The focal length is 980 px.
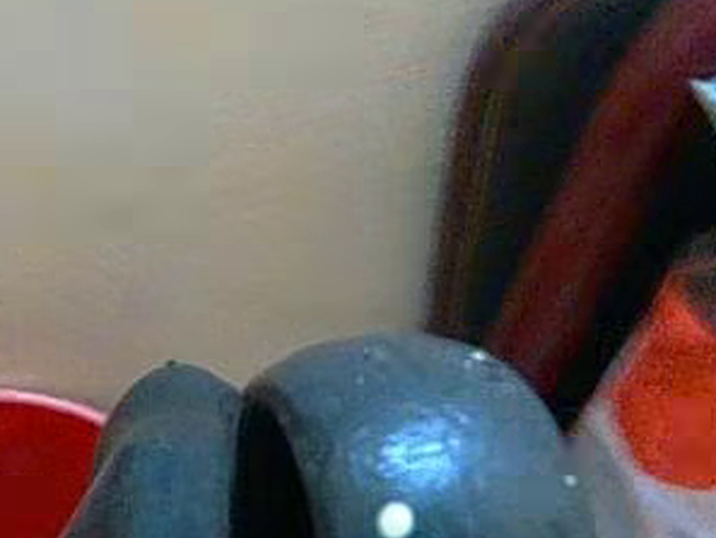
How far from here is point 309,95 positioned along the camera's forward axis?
1.842 feet

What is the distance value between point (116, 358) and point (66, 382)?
4.2cm

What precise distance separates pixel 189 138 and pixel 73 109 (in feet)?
0.223

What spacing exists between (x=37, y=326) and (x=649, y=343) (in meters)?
0.371

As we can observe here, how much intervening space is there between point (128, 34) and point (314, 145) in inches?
4.92

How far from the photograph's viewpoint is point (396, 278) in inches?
25.35

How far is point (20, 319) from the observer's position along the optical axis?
2.006ft

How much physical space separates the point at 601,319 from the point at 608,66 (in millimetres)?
130

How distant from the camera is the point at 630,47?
0.522 metres

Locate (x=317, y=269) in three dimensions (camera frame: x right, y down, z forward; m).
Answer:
(-0.027, 0.001, 0.627)

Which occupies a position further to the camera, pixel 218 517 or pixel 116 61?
pixel 116 61

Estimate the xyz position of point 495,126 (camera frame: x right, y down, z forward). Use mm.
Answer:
(72, -75, 546)

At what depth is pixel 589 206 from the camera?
509 millimetres

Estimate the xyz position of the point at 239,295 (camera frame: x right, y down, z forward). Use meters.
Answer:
(-0.077, 0.017, 0.629)

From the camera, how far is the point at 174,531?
0.061 meters

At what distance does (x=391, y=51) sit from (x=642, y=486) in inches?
10.39

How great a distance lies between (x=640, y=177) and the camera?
0.493 m

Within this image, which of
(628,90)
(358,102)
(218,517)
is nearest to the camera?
(218,517)

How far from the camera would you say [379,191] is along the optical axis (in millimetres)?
605

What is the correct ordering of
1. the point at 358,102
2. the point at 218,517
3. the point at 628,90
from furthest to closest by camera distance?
1. the point at 358,102
2. the point at 628,90
3. the point at 218,517

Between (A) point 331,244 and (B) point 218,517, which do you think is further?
(A) point 331,244

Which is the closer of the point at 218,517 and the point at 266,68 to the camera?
the point at 218,517

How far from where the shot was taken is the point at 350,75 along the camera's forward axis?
560 millimetres
